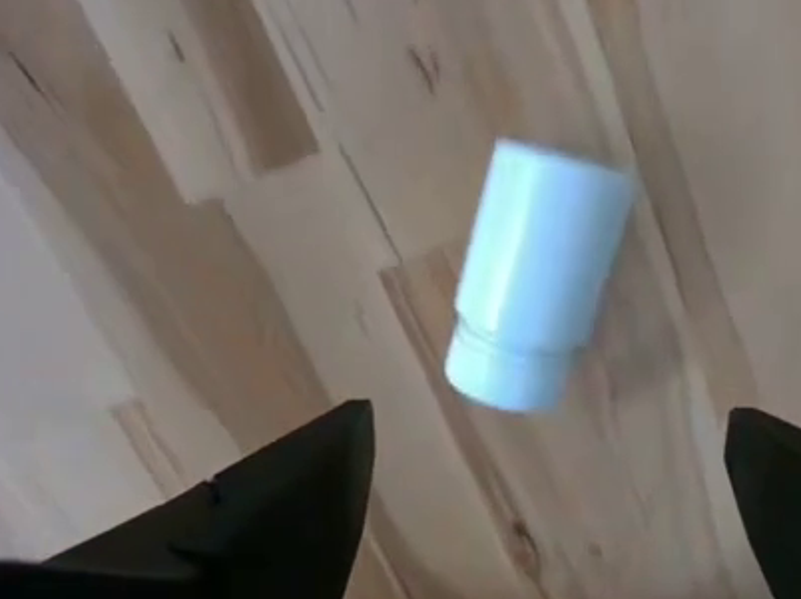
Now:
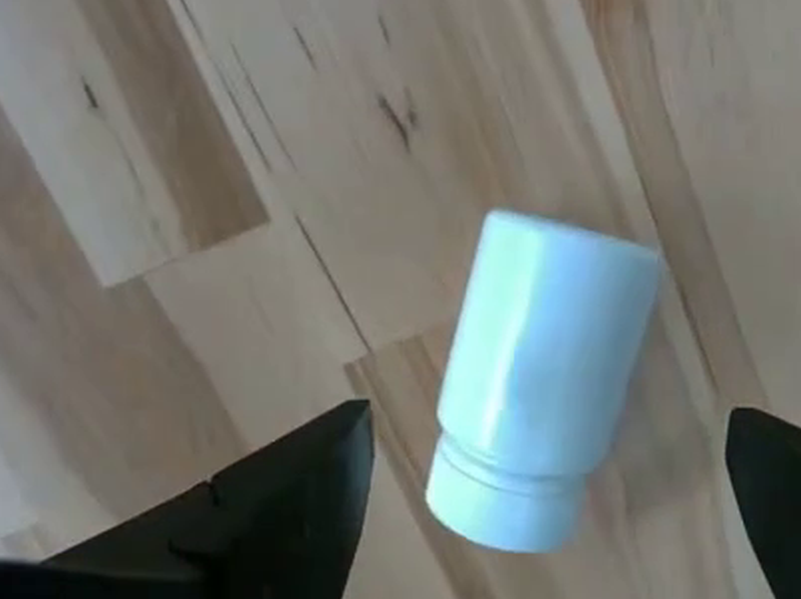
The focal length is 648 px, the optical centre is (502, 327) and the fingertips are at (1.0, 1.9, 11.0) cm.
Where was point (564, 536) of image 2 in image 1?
[552, 399]
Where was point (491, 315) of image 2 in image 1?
[498, 225]
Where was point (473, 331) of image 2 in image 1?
[484, 237]
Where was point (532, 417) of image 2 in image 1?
[528, 308]
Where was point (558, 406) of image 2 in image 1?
[549, 301]
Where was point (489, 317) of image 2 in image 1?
[497, 226]
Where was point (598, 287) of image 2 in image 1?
[582, 207]
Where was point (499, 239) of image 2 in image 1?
[504, 167]
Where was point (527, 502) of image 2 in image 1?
[522, 371]
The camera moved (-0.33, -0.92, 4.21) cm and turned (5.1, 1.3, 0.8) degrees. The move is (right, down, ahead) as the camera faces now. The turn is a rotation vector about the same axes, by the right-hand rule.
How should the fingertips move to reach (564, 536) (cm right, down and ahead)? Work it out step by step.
Match in image 1: (552, 399)
Lens distortion: small
Corrected for the turn = (552, 399) rotated by (-5.1, -1.3, -0.8) degrees = (539, 457)
Shift in y = 457 - 536 = -79 px
Pixels from centre = 457 - 327 = 130 px
Depth = (focal length · move down - pixels from centre · move ahead) / shift = (648 · (-0.92) - 130 · 4.21) / (-79) = (-596.16 - 547.3) / (-79) = -1143.46 / (-79) = 14.5 cm
Right of the camera = (x - centre x) · depth / focal length = (564 - 502) · 14.5 / 648 = 1.4 cm
Down from the camera = (y - centre y) · depth / focal length = (536 - 327) · 14.5 / 648 = 4.7 cm
Offset = (right, down, depth) - fingertips = (1.4, 4.7, 14.5) - (1.0, 1.9, 11.0) = (0.4, 2.8, 3.5) cm
If I closed now, would that point be between the fingertips? no
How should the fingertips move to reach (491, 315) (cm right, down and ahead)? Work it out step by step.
Match in image 1: (498, 225)
Lens distortion: small
Corrected for the turn = (498, 225) rotated by (-5.1, -1.3, -0.8) degrees = (482, 284)
Shift in y = 284 - 315 = -31 px
Pixels from centre = 284 - 327 = -43 px
Depth = (focal length · move down - pixels from centre · move ahead) / shift = (648 · (-0.92) - (-43) · 4.21) / (-31) = (-596.16 - (-181.03)) / (-31) = -415.13 / (-31) = 13.4 cm
Right of the camera = (x - centre x) · depth / focal length = (491 - 502) · 13.4 / 648 = -0.2 cm
Down from the camera = (y - centre y) · depth / focal length = (315 - 327) · 13.4 / 648 = -0.2 cm
Offset = (right, down, depth) - fingertips = (-0.2, -0.2, 13.4) - (1.0, 1.9, 11.0) = (-1.2, -2.1, 2.4) cm
If I closed now, would that point be between the fingertips? no
